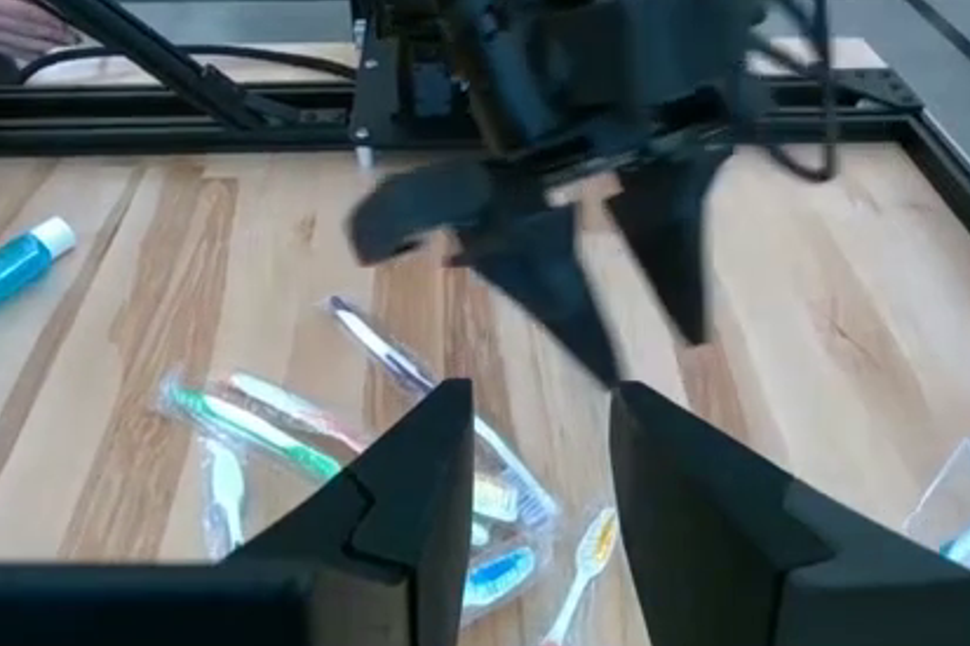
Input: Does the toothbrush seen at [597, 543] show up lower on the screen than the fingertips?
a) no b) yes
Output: b)
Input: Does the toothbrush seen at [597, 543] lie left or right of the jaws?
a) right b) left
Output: a)
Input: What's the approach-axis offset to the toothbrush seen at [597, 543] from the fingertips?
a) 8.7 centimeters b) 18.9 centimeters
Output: b)
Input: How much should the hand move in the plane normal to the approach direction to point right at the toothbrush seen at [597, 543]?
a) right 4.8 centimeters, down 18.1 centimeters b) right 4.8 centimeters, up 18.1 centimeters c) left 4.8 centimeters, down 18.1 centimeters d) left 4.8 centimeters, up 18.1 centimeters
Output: a)
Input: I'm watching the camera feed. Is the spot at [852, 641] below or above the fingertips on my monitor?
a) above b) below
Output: b)
